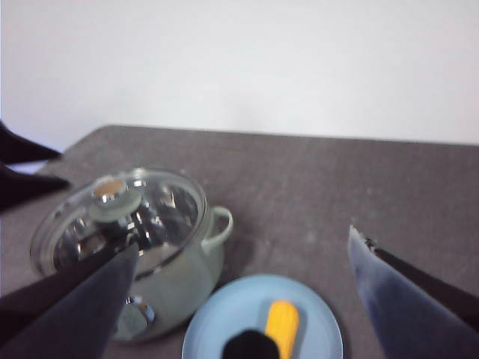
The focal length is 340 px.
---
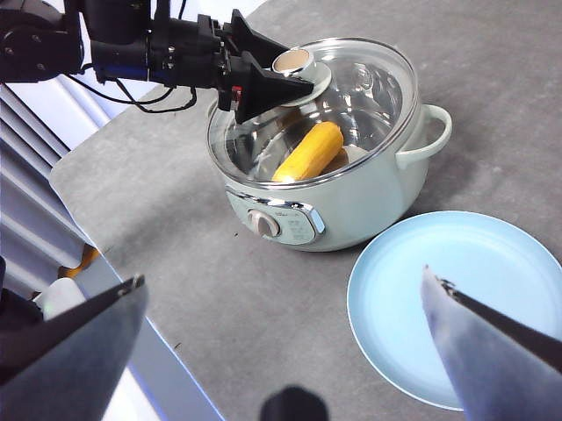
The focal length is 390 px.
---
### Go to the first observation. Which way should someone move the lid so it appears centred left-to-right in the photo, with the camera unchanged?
right

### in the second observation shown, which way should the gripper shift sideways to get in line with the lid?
right

